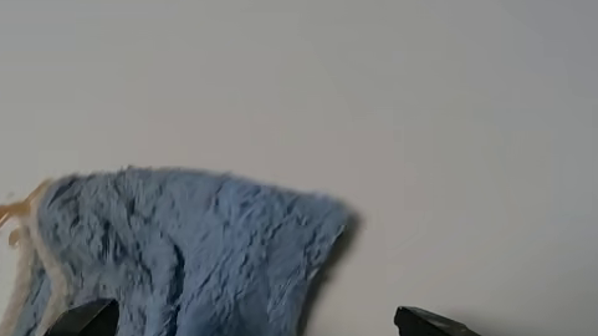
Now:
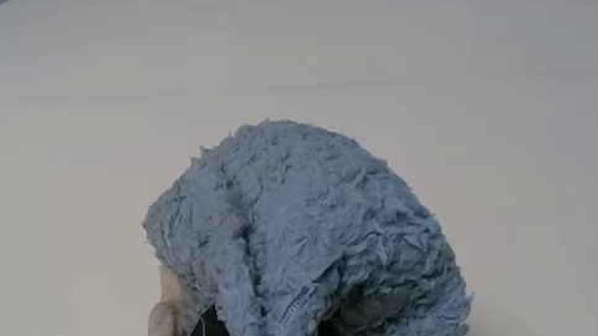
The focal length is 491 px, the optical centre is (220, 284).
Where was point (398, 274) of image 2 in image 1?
moved
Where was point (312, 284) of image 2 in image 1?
moved
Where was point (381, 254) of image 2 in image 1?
moved
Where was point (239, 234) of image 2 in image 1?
moved
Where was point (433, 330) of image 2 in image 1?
moved
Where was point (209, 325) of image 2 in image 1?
on the gripper
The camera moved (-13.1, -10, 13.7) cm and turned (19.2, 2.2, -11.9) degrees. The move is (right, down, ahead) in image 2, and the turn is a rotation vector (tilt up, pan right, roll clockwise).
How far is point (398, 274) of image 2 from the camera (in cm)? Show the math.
In image 1: it moved, so can't triangulate
Depth by eye ≈ 9.9 cm
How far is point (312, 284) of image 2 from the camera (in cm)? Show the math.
In image 1: it moved, so can't triangulate
Depth by eye ≈ 9.3 cm
